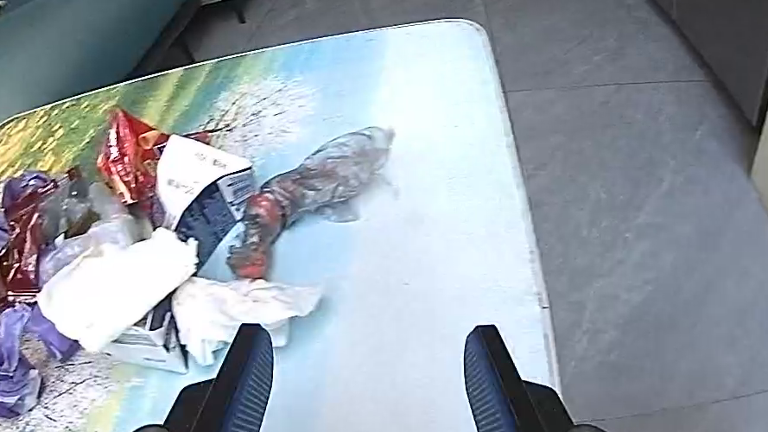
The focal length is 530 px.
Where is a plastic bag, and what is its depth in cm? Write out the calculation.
Position in the image: (345, 162)
Opposite edges: (230, 252), (389, 147)
Apparent span = sqrt((389 - 230)**2 + (252 - 147)**2) = 191 px
True span ~ 10.2 cm
Distance = focal length * true span / apparent span = 530 * 10.2 / 191 = 28.3 cm
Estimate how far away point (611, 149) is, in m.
0.985
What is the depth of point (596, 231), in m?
0.846
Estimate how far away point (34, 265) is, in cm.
25.8
